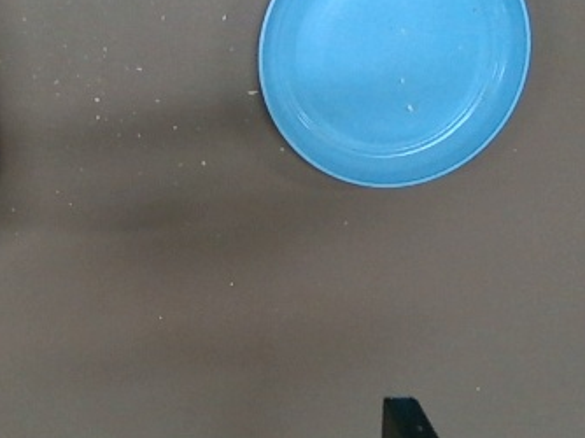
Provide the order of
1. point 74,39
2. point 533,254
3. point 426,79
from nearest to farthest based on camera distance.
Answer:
point 74,39, point 426,79, point 533,254

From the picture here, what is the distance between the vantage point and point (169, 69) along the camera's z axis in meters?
0.502

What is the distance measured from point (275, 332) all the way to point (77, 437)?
205 millimetres

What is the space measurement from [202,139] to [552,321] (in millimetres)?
340

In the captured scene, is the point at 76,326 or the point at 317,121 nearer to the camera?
the point at 317,121

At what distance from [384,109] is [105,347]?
30.7 cm

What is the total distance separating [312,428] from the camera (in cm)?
63.2

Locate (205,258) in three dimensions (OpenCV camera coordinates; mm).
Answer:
(-72, 32, 562)

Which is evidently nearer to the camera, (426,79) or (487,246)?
(426,79)

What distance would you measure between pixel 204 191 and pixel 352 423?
256 millimetres

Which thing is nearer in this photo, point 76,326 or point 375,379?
point 76,326

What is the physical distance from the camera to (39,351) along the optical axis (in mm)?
577

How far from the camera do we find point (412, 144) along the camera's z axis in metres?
0.537

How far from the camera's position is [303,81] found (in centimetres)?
50.8

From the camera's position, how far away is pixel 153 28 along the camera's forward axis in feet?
1.607

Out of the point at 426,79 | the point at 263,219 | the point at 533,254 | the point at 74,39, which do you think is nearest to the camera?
the point at 74,39

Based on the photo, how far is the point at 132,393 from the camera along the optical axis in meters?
0.602

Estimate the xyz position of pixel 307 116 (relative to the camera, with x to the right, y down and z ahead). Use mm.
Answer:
(11, -79, 516)

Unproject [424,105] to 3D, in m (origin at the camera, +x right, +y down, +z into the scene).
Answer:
(0.101, -0.088, 0.527)

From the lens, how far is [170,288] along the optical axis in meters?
0.568

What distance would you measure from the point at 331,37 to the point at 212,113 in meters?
0.107

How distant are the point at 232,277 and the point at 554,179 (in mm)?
273

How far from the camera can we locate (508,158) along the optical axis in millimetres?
557
